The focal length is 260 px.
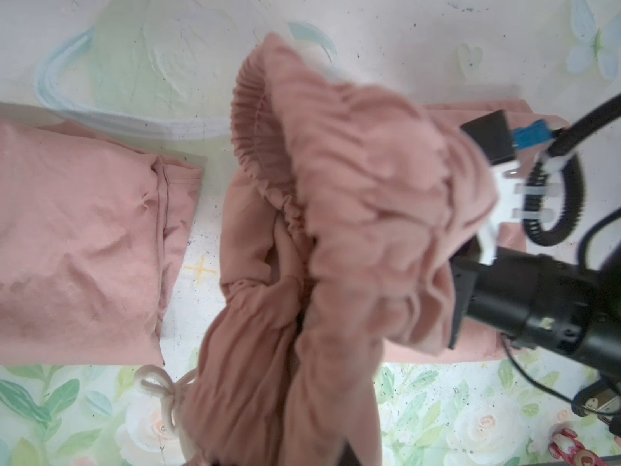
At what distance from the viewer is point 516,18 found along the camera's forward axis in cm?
32.1

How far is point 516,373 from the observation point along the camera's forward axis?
43.1cm

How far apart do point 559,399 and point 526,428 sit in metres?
0.070

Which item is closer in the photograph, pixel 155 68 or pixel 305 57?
pixel 155 68

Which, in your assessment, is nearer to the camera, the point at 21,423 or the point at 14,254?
the point at 14,254

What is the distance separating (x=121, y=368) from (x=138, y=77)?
0.275 metres

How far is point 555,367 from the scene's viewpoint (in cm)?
45.2

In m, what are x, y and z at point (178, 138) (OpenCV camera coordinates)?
(-0.129, -0.086, 0.241)

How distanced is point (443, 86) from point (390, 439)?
0.435 meters

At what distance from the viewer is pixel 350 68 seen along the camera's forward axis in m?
0.276

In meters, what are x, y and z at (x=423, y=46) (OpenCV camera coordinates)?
(0.122, -0.192, 0.295)

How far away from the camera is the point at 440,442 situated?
415 mm

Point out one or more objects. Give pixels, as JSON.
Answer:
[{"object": "white drawstring", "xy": [160, 387]}]

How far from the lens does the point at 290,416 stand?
0.068 meters

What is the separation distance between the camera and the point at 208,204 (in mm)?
259

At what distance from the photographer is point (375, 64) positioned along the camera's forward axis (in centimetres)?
28.3

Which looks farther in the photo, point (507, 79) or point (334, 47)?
point (507, 79)

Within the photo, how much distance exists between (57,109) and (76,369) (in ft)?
0.787
